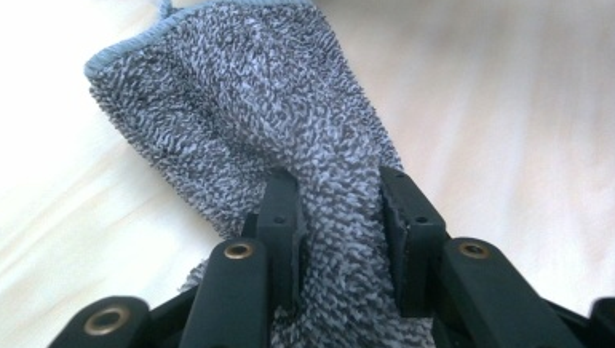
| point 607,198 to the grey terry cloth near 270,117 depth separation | 0.066 m |
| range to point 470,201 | 0.151 m |
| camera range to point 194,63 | 0.102 m |
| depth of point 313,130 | 0.096 m |
